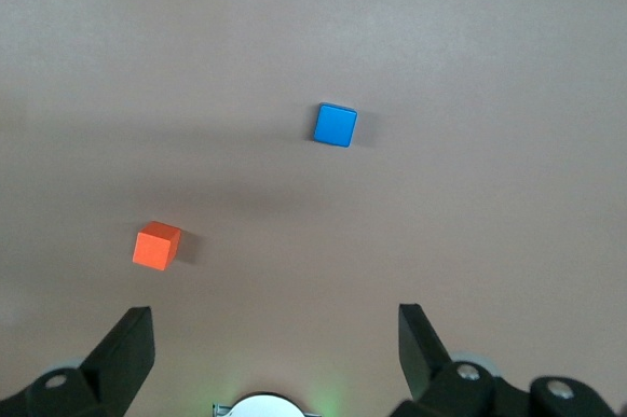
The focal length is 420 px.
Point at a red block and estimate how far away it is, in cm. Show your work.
Location: (158, 239)
Edges: (151, 266), (162, 223)
Span in the image = √((162 - 151)² + (266 - 223)²) = 44 px
Physical span ≈ 6.5 cm
Distance = focal length · physical span / span in the image = 420 · 6.5 / 44 = 62.0 cm
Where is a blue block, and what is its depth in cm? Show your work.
Location: (336, 125)
Edges: (331, 143), (339, 106)
Span in the image = √((339 - 331)² + (143 - 106)²) = 38 px
Physical span ≈ 5.0 cm
Distance = focal length · physical span / span in the image = 420 · 5.0 / 38 = 55.3 cm
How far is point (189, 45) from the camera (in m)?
0.59
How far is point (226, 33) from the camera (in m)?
0.59
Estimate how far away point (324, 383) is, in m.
0.69
